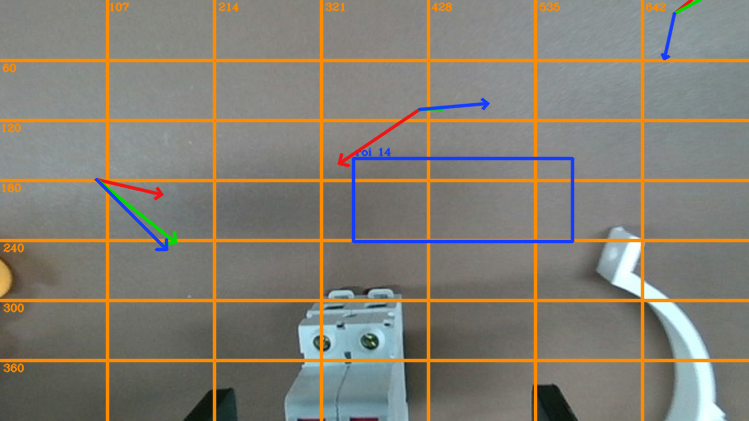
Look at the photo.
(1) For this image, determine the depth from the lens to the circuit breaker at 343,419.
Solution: I'd say 16.2 cm.
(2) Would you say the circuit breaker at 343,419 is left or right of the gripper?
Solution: Looks like left.
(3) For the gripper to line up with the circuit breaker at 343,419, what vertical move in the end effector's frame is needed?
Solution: Just 0.7 cm down.
